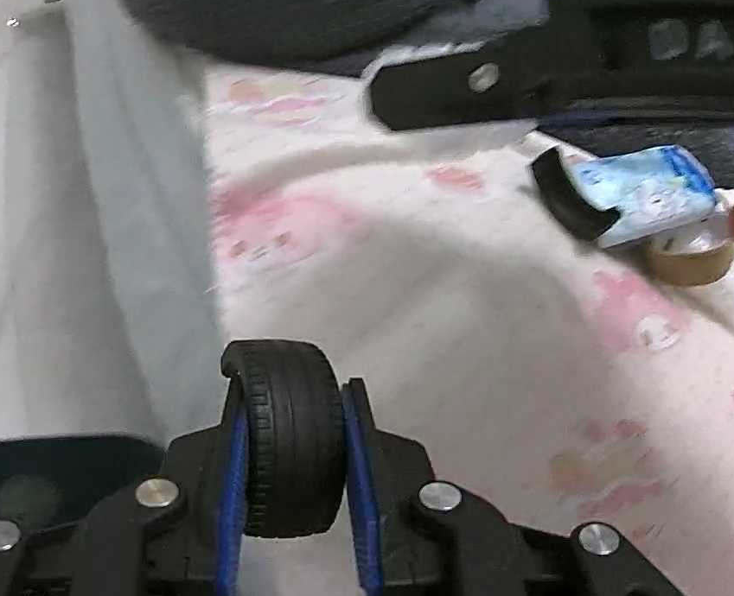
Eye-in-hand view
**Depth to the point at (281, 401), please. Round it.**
Its depth is about 11 centimeters.

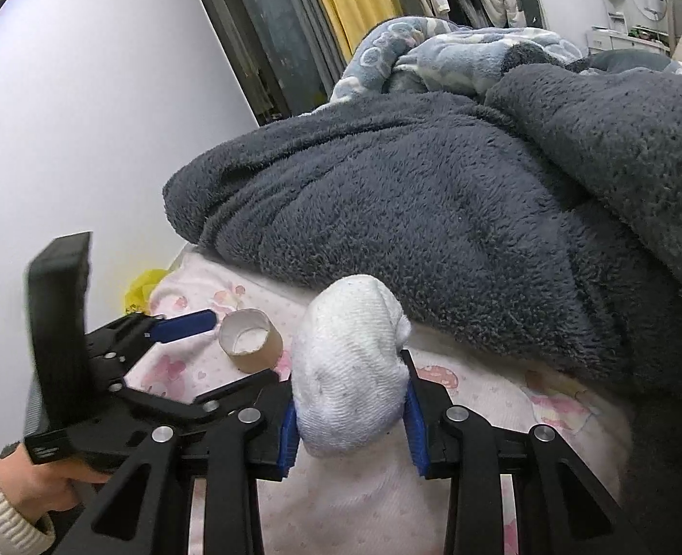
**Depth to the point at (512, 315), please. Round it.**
Its depth is about 12 centimeters.

